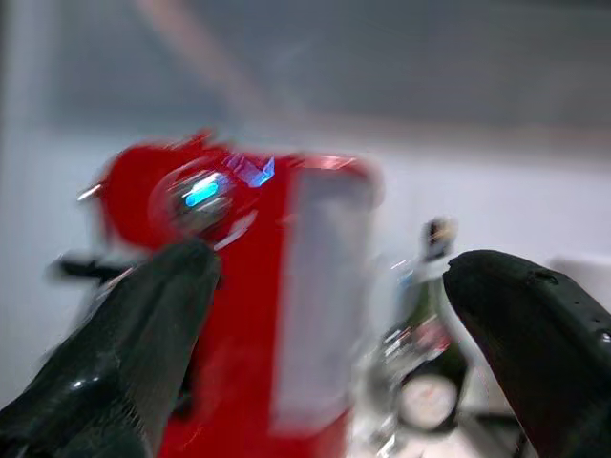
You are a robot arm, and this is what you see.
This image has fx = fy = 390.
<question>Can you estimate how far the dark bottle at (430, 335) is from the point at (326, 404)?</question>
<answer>0.171 m</answer>
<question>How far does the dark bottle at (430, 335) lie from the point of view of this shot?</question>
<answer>0.441 m</answer>
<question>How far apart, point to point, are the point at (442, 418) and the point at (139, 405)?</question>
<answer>0.446 m</answer>
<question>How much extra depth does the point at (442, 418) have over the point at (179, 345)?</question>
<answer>0.348 m</answer>
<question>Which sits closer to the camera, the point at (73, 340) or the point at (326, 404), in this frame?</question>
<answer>the point at (73, 340)</answer>
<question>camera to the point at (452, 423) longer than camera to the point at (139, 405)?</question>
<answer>yes</answer>
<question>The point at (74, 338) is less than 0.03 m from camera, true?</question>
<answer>no</answer>
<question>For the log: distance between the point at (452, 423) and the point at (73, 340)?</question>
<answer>0.465 m</answer>
